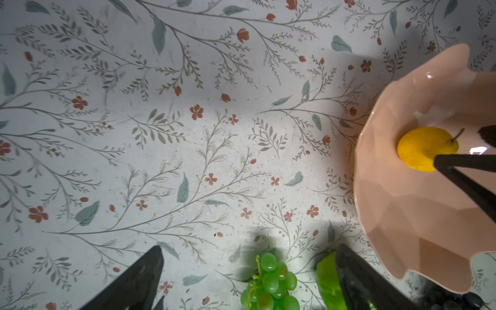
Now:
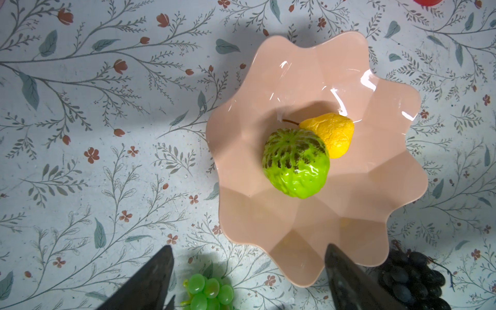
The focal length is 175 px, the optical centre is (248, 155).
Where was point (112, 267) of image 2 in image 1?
[187, 224]
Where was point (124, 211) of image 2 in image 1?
[211, 173]
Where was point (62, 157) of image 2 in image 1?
[170, 106]
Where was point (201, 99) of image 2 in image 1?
[306, 88]
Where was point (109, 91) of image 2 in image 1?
[227, 56]
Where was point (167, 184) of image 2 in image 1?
[255, 159]
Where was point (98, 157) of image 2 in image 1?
[201, 116]
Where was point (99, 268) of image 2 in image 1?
[175, 222]
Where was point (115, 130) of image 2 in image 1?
[223, 95]
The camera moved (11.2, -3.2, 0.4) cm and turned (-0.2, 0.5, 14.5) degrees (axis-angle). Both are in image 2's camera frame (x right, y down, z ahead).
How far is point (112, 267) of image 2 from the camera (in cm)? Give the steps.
Match in image 1: (187, 224)
Lens distortion: small, but non-square pixels can throw off triangulation
Depth ~ 21.5 cm
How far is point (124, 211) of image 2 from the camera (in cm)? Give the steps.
Match in image 1: (211, 173)
Lens distortion: small
Without the rotation = (211, 173) rotated by (0.2, -0.5, -14.5) degrees = (215, 181)
Shift in x = 215 - 124 = 91 px
Pixels from centre = 215 - 248 = -33 px
Depth = (focal length * move right - pixels from centre * move ahead) / shift = (175 * 11.2 - (-33) * 0.4) / 91 = (1960 - (-13.2)) / 91 = 1973.2 / 91 = 21.7 cm
